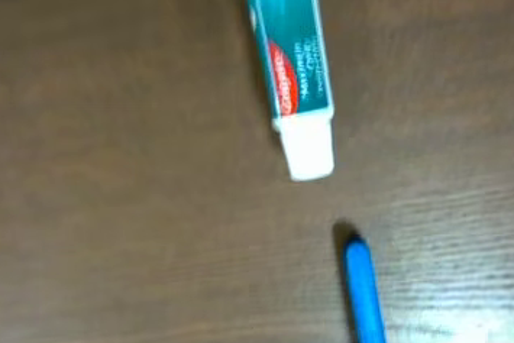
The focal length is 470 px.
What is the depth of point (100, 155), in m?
0.19
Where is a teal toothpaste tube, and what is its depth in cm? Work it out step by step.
Position in the image: (297, 107)
Opposite edges: (265, 70), (326, 59)
Span in the image = √((326 - 265)² + (70 - 59)²) = 62 px
Physical span ≈ 2.1 cm
Distance from the camera = focal length · physical span / span in the image = 470 · 2.1 / 62 = 15.9 cm
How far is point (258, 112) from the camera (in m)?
0.18
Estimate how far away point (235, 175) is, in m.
0.19
